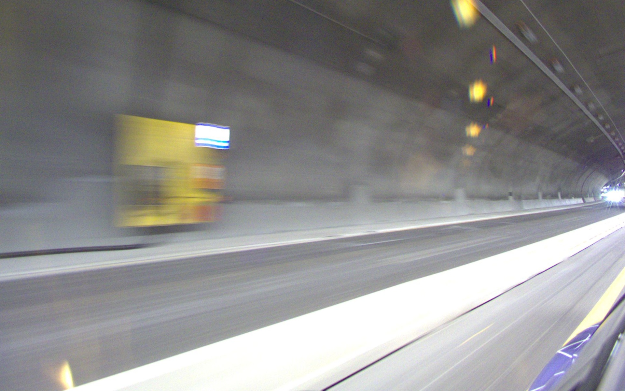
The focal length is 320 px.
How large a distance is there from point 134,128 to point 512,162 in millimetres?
27365

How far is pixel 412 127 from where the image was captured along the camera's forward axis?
15.3m

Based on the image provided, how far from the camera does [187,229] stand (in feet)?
29.7

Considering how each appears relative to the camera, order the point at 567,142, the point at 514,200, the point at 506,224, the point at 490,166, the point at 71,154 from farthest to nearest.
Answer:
the point at 567,142, the point at 514,200, the point at 490,166, the point at 506,224, the point at 71,154

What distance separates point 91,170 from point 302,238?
581cm

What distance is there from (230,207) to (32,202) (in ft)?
15.4

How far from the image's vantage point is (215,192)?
385 inches

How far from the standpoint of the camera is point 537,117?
21.7 m

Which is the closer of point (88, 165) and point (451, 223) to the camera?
point (88, 165)

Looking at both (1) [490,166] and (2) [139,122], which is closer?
(2) [139,122]

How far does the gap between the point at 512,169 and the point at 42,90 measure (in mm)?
29641

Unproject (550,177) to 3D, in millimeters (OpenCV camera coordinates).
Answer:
(26539, -1523, 35416)

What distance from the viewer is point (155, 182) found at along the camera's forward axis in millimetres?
7848

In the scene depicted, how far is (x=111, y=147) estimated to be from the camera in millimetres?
7989

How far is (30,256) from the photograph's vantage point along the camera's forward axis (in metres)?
6.57

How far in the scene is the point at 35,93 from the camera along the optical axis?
22.5ft

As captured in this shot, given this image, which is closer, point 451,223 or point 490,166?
point 451,223

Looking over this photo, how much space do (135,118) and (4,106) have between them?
237cm

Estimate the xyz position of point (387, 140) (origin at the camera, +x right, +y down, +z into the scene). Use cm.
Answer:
(360, -226, 1475)

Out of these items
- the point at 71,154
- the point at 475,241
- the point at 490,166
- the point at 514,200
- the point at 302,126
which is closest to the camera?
the point at 71,154

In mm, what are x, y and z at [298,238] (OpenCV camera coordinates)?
(-299, 1388, 9944)

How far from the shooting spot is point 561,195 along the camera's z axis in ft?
130

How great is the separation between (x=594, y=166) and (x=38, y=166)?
213 feet
